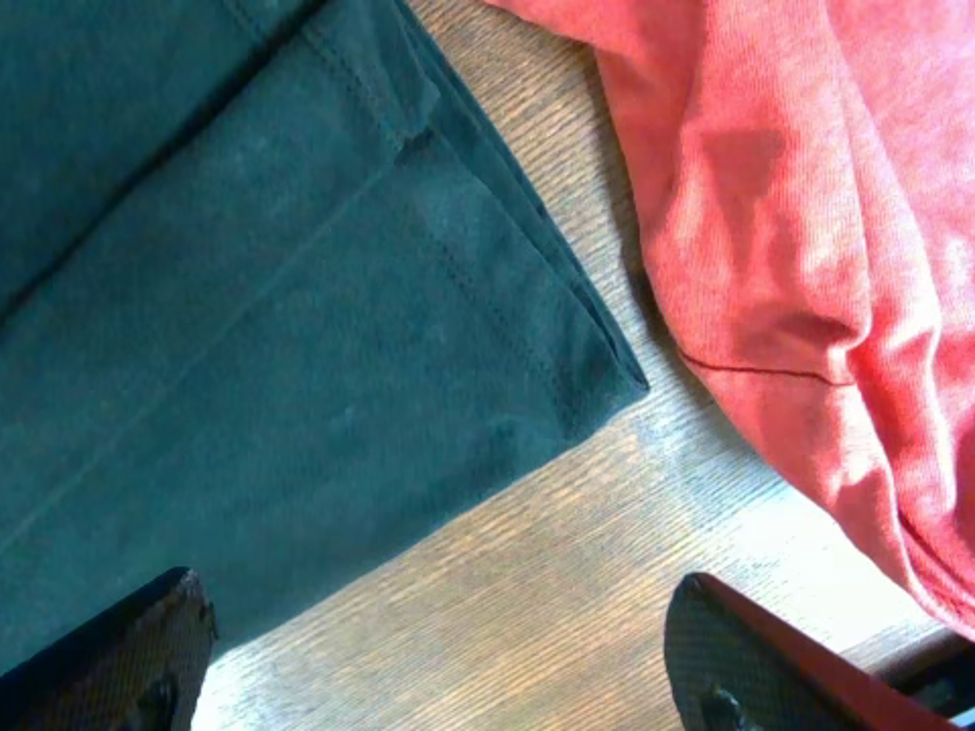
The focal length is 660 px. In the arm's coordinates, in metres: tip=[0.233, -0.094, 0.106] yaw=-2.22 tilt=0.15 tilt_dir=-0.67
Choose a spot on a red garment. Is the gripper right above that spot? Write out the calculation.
Red garment: at (856, 133)
Spot straight below the gripper: (437, 373)
Gap right in the picture: about 0.092 m
Gap up in the picture: about 0.069 m
Picture right, in the arm's axes = (cos(yaw), sin(yaw)) = (cos(-2.22), sin(-2.22)) = (-0.605, -0.797)
Picture up, in the arm's axes = (-sin(yaw), cos(yaw)) = (0.797, -0.605)
Move = gap right * picture right + gap up * picture up = 0.092 * (-0.605, -0.797) + 0.069 * (0.797, -0.605) = (-0.001, -0.115) m
Goal = tip + move = (0.233, -0.094) + (-0.001, -0.115) = (0.232, -0.209) m
Length of the move = sqrt((-0.001)^2 + (-0.115)^2) = 0.115 m
Lined up (within 0.02 m)? 0.115 >= 0.02, so no
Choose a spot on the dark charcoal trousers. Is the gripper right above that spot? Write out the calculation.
Dark charcoal trousers: at (206, 327)
Spot straight below the gripper: (437, 373)
Gap right in the picture: about -0.072 m
Gap up in the picture: about 0.013 m
Picture right, in the arm's axes = (cos(yaw), sin(yaw)) = (cos(-2.22), sin(-2.22)) = (-0.605, -0.797)
Picture up, in the arm's axes = (-sin(yaw), cos(yaw)) = (0.797, -0.605)
Move = gap right * picture right + gap up * picture up = -0.072 * (-0.605, -0.797) + 0.013 * (0.797, -0.605) = (0.054, 0.050) m
Goal = tip + move = (0.233, -0.094) + (0.054, 0.050) = (0.287, -0.044) m
Length of the move = sqrt(0.054^2 + 0.050^2) = 0.074 m
Lined up (within 0.02 m)? 0.074 >= 0.02, so no
